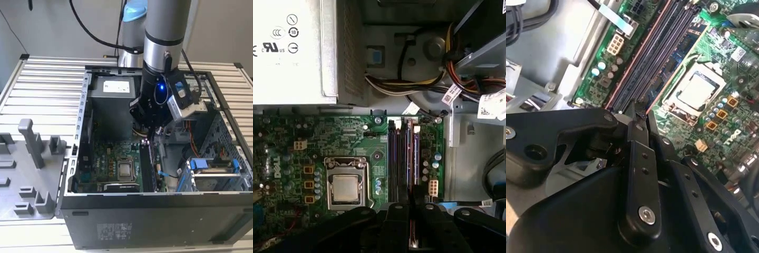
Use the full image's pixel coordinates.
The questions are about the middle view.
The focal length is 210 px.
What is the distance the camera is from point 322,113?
0.833ft

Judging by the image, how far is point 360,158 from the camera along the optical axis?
0.824 feet

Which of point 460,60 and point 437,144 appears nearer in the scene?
point 460,60

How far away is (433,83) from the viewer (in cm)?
24.1

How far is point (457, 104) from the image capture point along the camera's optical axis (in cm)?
24.8

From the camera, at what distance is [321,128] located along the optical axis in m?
0.253

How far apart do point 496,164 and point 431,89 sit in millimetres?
128

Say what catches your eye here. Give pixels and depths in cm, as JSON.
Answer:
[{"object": "processor chip", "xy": [346, 188], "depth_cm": 25.2}]

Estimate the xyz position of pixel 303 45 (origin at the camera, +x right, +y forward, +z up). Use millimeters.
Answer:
(-37, 105, 40)

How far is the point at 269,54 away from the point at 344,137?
0.507ft

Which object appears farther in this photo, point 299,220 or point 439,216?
point 299,220

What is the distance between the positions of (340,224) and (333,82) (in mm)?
68

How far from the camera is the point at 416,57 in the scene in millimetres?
251

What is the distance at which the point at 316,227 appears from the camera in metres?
0.092

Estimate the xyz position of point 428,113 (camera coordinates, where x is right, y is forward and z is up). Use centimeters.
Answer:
(5.8, 24.2, 1.5)

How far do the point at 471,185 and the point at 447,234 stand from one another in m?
0.210

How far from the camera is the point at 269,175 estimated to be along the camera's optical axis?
0.261 metres

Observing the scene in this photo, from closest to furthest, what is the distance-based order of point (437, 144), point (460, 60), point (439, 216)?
point (439, 216), point (460, 60), point (437, 144)
